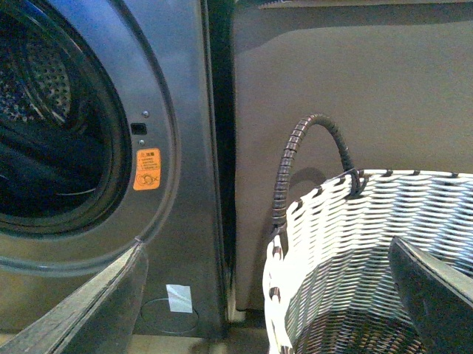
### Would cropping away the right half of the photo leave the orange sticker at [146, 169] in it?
yes

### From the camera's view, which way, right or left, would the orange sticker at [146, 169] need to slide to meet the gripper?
right

